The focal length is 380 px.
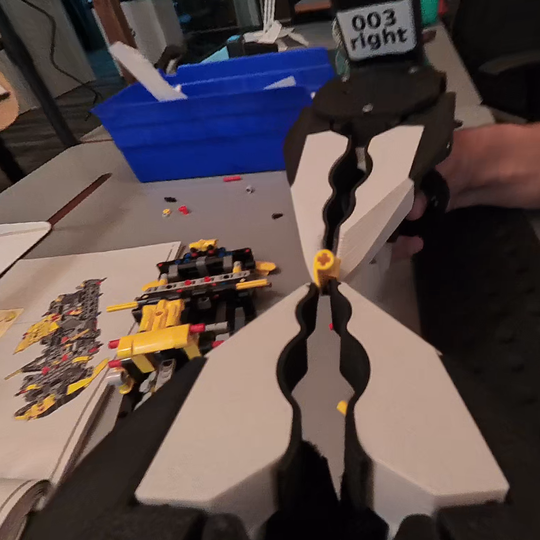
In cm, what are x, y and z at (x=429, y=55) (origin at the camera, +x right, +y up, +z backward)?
(38.7, 49.7, -91.9)

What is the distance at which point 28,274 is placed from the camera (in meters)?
0.46

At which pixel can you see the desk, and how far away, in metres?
(111, 209), 0.556 metres

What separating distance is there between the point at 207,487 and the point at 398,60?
0.25m

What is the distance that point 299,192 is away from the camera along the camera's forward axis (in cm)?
19.0

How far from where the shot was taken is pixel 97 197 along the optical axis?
0.60 m

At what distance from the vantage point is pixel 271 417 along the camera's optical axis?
7.6cm

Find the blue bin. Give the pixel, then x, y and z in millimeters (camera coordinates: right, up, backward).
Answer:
(215, 120), at (-59, 179, -518)

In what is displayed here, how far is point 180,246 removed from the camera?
1.413ft

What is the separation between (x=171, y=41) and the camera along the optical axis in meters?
5.15

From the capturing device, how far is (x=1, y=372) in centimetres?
33.3

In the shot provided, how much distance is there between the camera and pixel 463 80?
72.5 centimetres

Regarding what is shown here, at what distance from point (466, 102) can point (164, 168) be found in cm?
48.9

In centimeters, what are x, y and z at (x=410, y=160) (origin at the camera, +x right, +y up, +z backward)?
(6.8, 5.0, -17.8)
